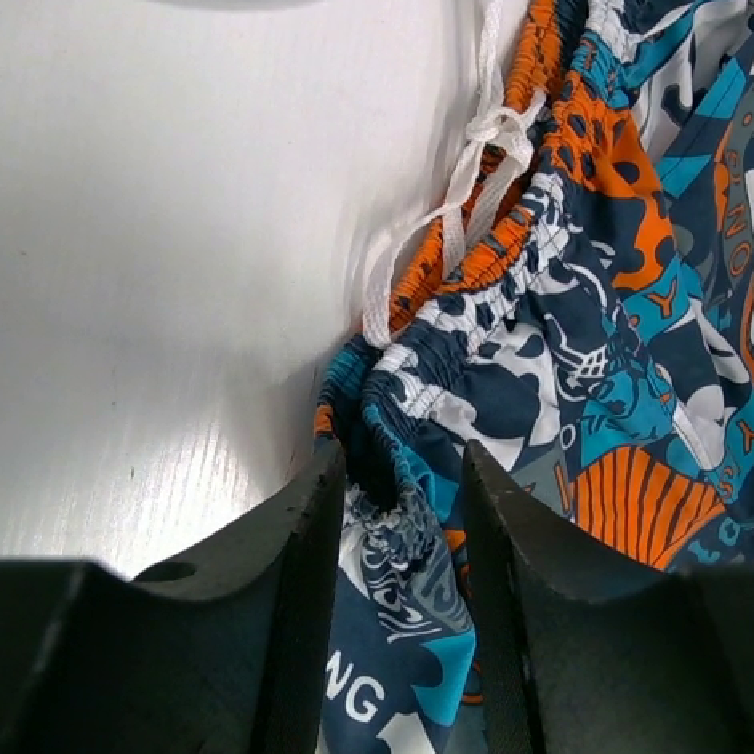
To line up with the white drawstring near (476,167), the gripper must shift right.
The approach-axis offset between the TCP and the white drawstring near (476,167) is 9.5 centimeters.
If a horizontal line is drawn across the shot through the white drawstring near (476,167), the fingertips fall below it.
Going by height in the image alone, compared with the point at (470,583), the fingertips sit higher.
